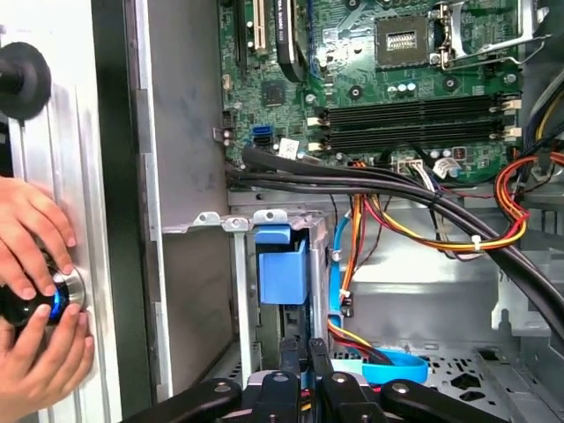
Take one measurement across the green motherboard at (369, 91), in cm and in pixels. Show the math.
Physical size ≈ 24.5 cm
Opposite edges: (223, 91), (519, 91)
Apparent size = 519 − 223 = 296 px
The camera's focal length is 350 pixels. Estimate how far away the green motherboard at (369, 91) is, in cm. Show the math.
Depth = focal length × physical size ÷ apparent size = 350 × 24.5 ÷ 296 = 29.0 cm
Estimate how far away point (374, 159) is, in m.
0.29
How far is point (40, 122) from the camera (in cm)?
38.9
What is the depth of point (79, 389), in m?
0.40
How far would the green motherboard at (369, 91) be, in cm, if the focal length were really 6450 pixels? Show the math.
Depth = focal length × physical size ÷ apparent size = 6450 × 24.5 ÷ 296 = 533.9 cm
